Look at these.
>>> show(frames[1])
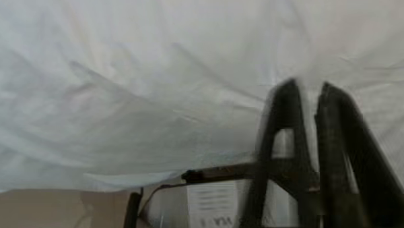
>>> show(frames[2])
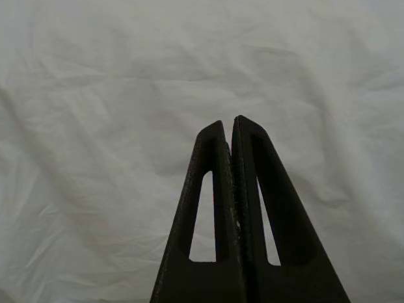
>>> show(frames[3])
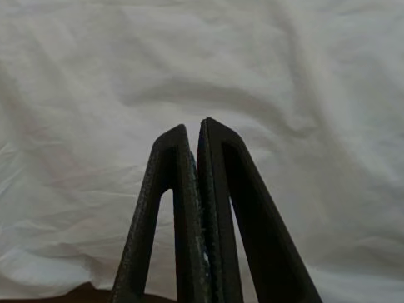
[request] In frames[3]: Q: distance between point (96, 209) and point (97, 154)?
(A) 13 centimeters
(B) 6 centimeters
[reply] (B) 6 centimeters
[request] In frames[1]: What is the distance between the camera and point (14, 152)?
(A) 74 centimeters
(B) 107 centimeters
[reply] (A) 74 centimeters
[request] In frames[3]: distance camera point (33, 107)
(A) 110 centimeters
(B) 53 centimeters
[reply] (B) 53 centimeters
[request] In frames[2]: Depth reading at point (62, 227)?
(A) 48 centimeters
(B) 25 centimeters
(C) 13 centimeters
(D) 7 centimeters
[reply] (A) 48 centimeters
